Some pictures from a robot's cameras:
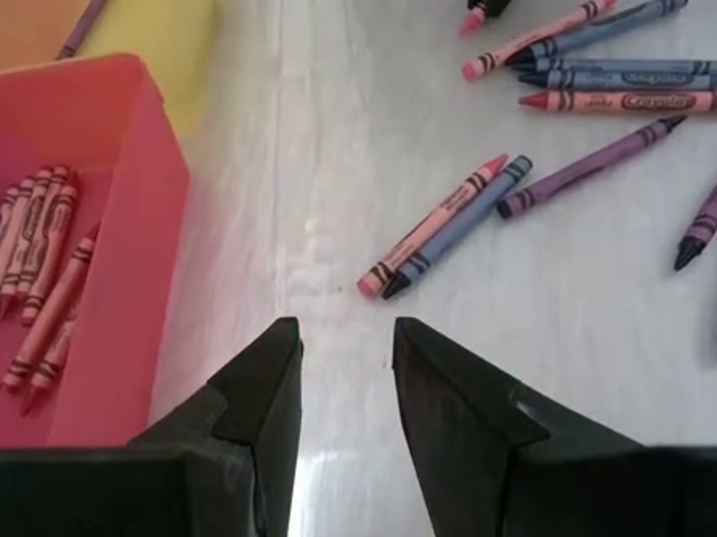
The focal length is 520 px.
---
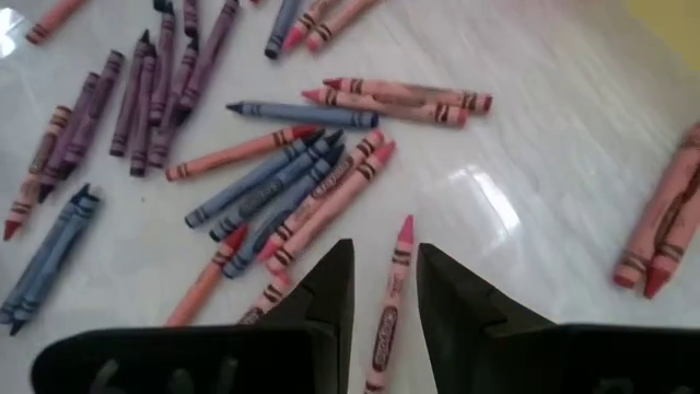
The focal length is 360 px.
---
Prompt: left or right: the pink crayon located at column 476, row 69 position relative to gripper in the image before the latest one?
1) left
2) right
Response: 2

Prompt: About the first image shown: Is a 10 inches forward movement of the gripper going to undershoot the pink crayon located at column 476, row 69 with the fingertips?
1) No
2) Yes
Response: 1

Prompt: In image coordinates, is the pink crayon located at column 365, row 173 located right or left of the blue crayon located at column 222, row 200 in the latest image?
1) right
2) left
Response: 1

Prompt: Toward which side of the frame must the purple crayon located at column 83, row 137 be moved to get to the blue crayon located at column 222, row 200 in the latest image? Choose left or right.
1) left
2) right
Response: 2

